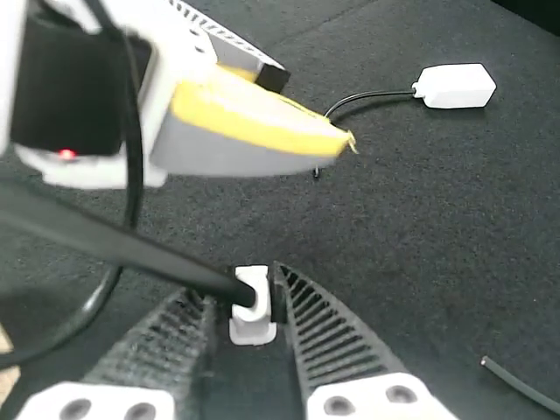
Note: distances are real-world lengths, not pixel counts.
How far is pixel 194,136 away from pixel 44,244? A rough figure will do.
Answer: That's roughly 16 cm.
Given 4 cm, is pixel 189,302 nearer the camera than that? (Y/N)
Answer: N.
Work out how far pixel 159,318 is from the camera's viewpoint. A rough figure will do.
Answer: Close to 9 cm.
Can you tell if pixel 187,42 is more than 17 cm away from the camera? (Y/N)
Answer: N.
